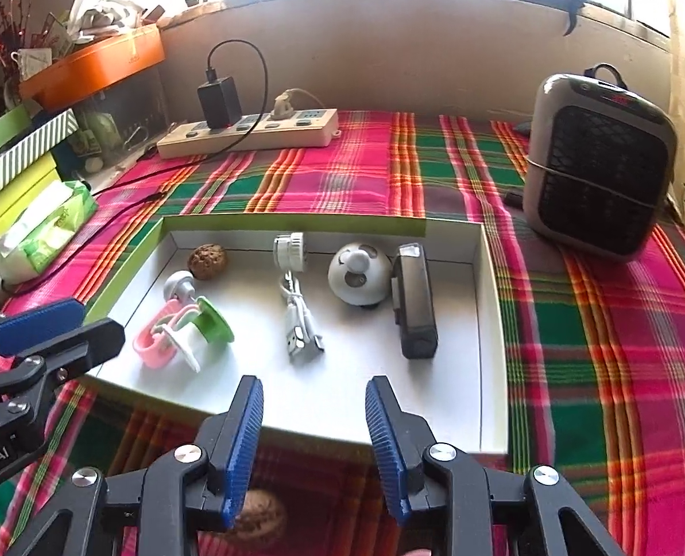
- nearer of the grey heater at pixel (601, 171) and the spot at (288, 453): The spot at (288, 453).
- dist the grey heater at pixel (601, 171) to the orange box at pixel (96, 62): 23.9 inches.
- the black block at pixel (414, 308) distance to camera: 7.1 inches.
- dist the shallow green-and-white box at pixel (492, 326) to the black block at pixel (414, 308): 1.7 inches.
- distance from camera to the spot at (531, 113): 17.4 inches.
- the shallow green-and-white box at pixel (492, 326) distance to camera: 6.7 inches.
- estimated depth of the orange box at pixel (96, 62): 13.8 inches.
